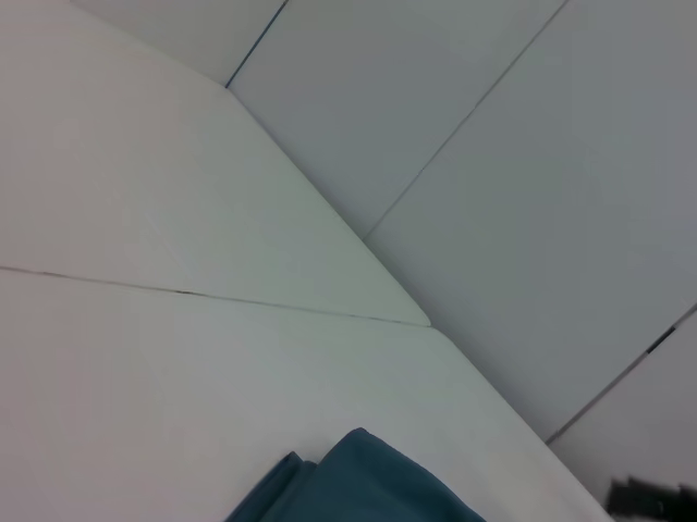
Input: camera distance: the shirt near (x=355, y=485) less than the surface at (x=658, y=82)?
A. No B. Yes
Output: B. Yes
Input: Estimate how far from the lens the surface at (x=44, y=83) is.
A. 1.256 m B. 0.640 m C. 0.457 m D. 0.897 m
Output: B. 0.640 m
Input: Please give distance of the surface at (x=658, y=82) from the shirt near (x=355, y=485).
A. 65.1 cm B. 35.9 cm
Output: A. 65.1 cm
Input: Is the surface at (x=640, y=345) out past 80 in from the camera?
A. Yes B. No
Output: B. No
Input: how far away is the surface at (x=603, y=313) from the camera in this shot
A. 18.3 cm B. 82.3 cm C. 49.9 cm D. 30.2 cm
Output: B. 82.3 cm
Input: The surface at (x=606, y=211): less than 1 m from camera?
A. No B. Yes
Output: B. Yes
